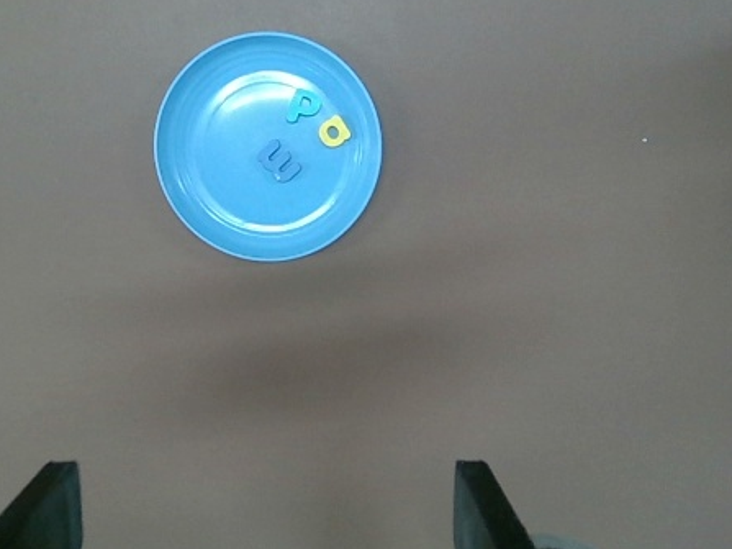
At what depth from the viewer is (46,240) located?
564mm

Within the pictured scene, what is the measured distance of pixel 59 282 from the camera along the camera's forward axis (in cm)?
57.4

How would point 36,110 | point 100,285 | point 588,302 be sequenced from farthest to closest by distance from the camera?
point 588,302, point 100,285, point 36,110

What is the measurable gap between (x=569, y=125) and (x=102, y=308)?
1.526ft

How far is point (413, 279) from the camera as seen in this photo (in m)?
0.607

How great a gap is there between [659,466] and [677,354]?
0.119 meters

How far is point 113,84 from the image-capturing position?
0.536m

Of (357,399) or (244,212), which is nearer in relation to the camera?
(244,212)

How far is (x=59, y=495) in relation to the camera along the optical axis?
0.441 feet

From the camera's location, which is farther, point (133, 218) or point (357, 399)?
point (357, 399)

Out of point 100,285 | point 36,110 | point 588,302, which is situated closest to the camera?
point 36,110

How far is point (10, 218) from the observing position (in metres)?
0.555

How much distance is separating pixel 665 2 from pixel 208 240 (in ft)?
1.492

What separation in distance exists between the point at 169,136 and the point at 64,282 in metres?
0.175

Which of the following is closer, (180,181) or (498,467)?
(180,181)

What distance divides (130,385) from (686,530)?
0.589 meters

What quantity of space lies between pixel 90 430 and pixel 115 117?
0.307m

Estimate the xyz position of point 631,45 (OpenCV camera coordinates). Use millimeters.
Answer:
(235, -205, 573)

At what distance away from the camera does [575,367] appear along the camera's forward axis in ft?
2.116

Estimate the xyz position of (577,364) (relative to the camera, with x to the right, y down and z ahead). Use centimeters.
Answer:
(20.4, 8.7, 64.5)

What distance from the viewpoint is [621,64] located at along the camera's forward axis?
57.6cm

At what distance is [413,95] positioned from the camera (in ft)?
1.853

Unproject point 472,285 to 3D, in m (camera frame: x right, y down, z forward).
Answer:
(0.099, 0.010, 0.614)
